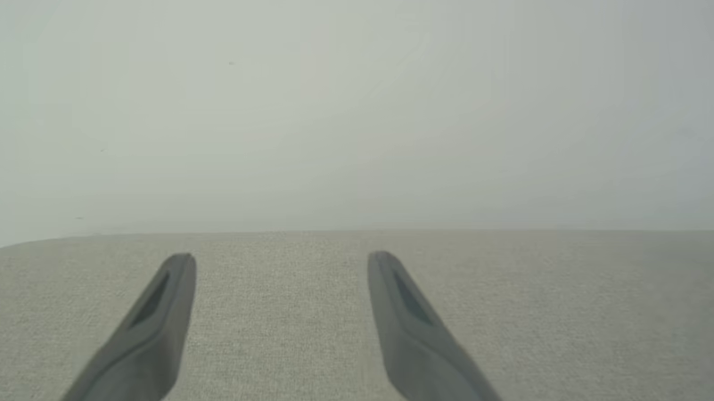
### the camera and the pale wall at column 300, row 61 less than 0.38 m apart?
nope

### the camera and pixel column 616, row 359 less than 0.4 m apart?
yep

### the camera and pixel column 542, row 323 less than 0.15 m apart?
nope

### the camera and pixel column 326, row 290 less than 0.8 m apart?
yep

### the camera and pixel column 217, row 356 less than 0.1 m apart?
nope

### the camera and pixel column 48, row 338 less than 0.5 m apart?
yep

